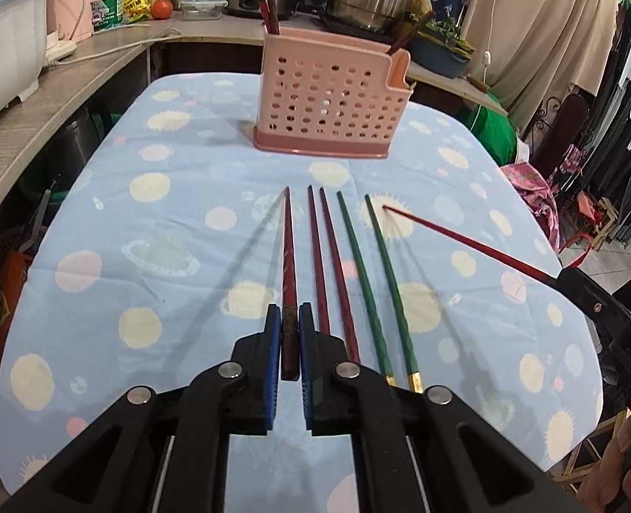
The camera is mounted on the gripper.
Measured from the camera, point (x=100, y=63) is 0.31 metres away.
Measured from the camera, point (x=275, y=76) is 0.27 metres away.
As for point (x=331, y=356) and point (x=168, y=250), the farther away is point (x=168, y=250).
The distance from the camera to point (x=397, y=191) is 0.35 metres.
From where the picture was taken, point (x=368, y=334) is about 0.23 metres away.
